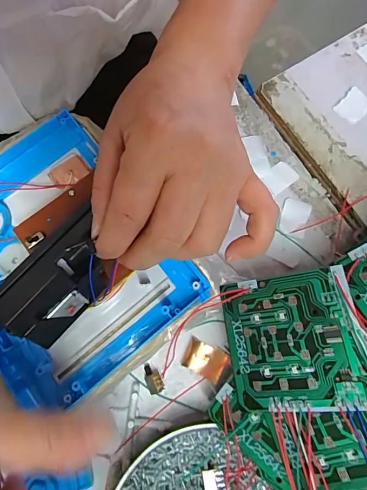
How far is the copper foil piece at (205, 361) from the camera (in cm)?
24.9
